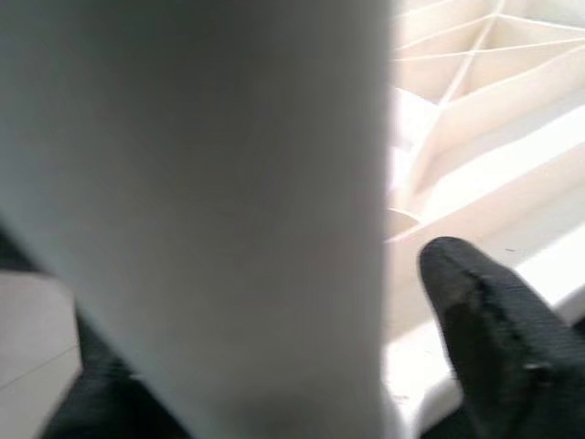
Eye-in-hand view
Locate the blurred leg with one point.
x=201, y=201
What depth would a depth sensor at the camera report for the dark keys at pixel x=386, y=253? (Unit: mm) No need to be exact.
Not visible.
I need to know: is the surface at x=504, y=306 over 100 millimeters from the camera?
No.
